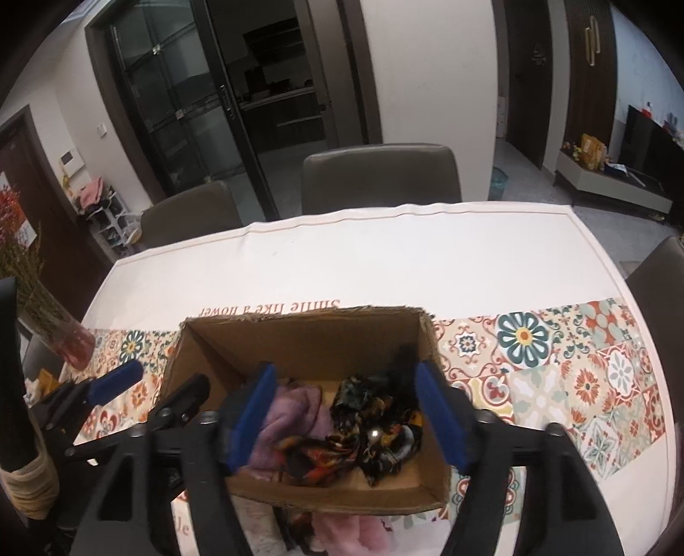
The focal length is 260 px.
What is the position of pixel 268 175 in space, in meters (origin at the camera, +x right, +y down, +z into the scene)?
(-0.840, -1.285, 2.561)

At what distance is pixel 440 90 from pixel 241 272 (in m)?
1.179

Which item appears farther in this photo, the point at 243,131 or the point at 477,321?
the point at 243,131

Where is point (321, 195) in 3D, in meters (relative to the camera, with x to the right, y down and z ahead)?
(-0.059, -0.236, 0.594)

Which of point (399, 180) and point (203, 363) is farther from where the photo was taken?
point (399, 180)

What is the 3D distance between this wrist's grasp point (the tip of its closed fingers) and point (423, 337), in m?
0.097

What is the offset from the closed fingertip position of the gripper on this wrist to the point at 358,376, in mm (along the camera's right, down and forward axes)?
(13, 56, 163)

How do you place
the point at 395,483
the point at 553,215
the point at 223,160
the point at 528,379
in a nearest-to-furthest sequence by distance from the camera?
1. the point at 395,483
2. the point at 528,379
3. the point at 553,215
4. the point at 223,160

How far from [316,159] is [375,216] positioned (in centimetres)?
20.3

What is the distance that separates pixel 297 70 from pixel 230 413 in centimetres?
378.9

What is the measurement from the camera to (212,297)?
0.475 metres

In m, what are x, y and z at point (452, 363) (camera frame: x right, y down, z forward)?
(0.140, 0.090, 0.318)

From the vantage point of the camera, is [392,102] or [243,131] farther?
[243,131]

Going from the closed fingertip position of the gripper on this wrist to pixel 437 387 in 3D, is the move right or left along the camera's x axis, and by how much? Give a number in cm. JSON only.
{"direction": "right", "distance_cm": 3.7}

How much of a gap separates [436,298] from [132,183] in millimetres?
2026

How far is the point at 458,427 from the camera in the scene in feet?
0.248

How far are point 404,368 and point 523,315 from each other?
8.83 inches

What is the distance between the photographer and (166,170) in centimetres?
135.7

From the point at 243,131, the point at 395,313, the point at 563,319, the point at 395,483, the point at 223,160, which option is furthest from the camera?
the point at 223,160

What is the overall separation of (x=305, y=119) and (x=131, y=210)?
7.411 feet

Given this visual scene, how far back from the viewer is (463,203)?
52.5 centimetres

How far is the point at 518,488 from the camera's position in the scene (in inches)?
7.66

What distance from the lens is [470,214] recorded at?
1.660 feet

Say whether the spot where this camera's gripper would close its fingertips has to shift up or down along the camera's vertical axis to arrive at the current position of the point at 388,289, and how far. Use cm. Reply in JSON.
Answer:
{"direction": "up", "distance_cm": 4.5}

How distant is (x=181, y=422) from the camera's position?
10.4 cm

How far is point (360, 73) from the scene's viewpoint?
2.865 ft

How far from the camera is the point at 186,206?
0.612 m
